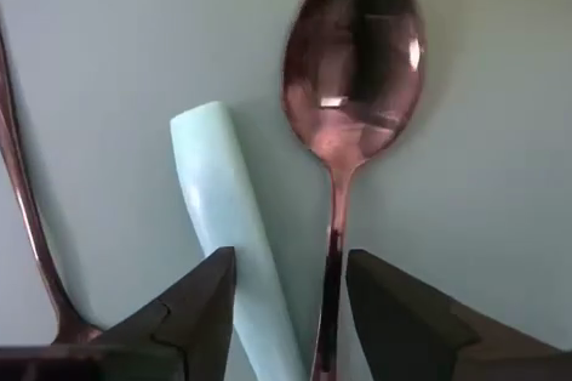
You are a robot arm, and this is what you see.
- the teal handle seen at (228,205) forward distance from tips along the gripper's pointing direction: 0.6 centimetres
- the teal handle seen at (228,205) sideways correction: 1.8 centimetres left
- Image up/down needed from the tool axis for the teal handle seen at (228,205): up
